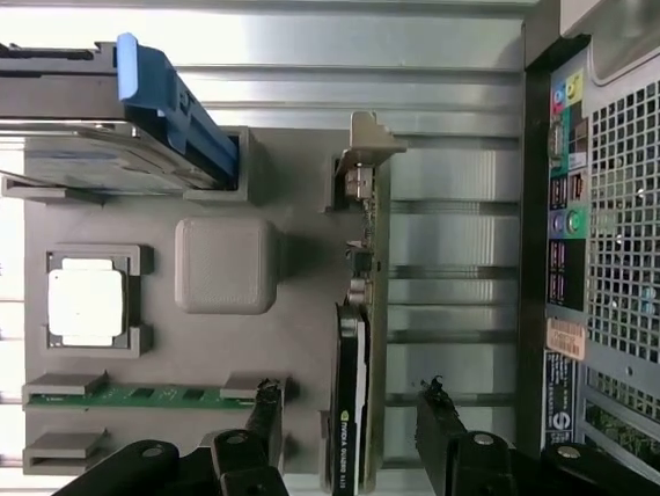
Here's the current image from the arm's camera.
How far does the camera sit from the hard drive at (x=77, y=163)?
(A) 13.4 inches (B) 6.8 inches (C) 3.5 inches
Answer: (B) 6.8 inches
I need to know which is nearer the camera, pixel (x=144, y=256) or the gpu at (x=352, y=362).
(A) the gpu at (x=352, y=362) (B) pixel (x=144, y=256)
Answer: (A) the gpu at (x=352, y=362)
I want to know how far the grey holder at (x=307, y=223) is from the camera.
(A) 5.1 inches (B) 2.4 inches (C) 10.7 inches (D) 1.2 inches
Answer: (C) 10.7 inches
Roughly how far is the gpu at (x=352, y=362) from pixel (x=324, y=99) in the actual scene?
(A) 4.3 inches (B) 6.4 inches
Answer: (B) 6.4 inches
Quick sanity check: pixel (x=1, y=230) more than 6.6 inches out from the camera?
(A) No (B) Yes
Answer: (B) Yes
what is distance of pixel (x=419, y=203) to the camera
(A) 6.9 inches (B) 11.0 inches
Answer: (B) 11.0 inches
